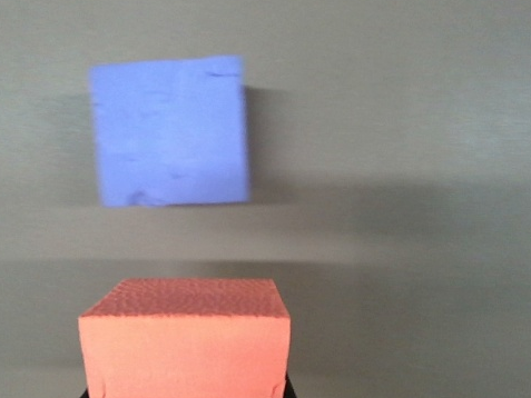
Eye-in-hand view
For my lab report, what is the width of the purple-blue cube at [169, 116] (millimeters)?
Answer:
61 millimetres.
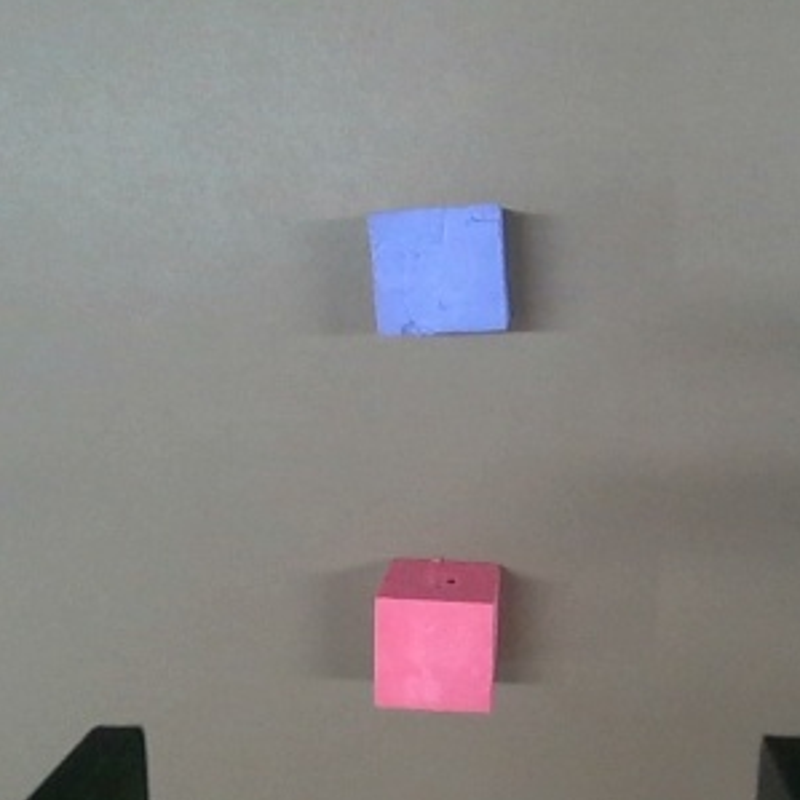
For my lab report, what is the width of the red-pink cube at [437, 606] (millimeters)?
Answer:
60 millimetres.
